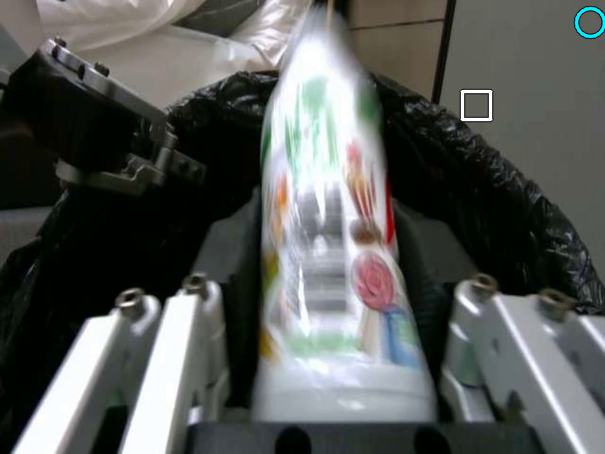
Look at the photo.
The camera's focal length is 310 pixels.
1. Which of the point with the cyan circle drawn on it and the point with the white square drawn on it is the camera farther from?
Looks like the point with the white square drawn on it.
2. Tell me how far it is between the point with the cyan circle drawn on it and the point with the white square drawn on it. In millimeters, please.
approx 220 millimetres
